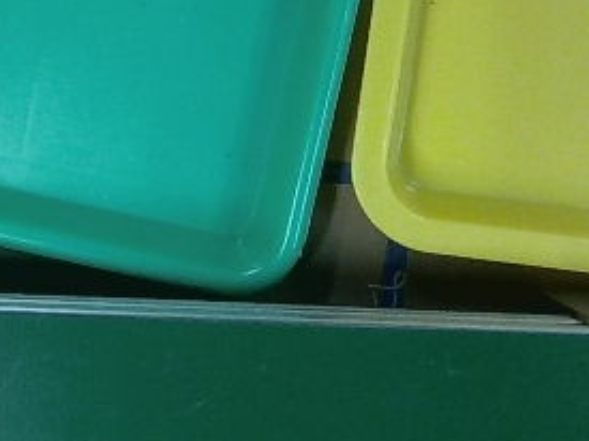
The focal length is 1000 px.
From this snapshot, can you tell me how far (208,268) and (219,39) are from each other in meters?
0.10

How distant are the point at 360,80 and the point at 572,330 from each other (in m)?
0.13

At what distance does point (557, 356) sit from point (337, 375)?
0.08 metres

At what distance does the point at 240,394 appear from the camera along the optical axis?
14.91 inches

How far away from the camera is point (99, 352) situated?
37.1 centimetres

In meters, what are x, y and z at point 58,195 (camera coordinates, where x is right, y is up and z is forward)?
(-0.102, 0.011, 0.427)

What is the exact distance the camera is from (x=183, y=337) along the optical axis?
1.226ft

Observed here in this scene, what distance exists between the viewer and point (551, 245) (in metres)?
0.42

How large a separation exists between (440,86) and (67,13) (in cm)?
16.3

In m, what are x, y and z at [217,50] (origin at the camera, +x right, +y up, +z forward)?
(-0.033, 0.073, 0.424)

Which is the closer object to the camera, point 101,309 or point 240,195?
point 101,309

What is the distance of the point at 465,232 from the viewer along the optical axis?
0.42 metres

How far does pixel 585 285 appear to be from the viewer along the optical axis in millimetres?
450

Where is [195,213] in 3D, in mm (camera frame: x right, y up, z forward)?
(-43, 3, 433)

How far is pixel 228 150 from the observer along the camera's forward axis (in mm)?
430

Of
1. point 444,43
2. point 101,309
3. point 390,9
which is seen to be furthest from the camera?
point 444,43

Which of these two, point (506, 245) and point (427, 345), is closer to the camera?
point (427, 345)

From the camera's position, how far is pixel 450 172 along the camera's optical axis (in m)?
0.44

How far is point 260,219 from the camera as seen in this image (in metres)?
0.43

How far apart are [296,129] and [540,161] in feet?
0.36

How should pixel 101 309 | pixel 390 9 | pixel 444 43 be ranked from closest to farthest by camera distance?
pixel 101 309 < pixel 390 9 < pixel 444 43

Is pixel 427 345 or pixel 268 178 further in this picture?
pixel 268 178

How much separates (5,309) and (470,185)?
0.20 metres
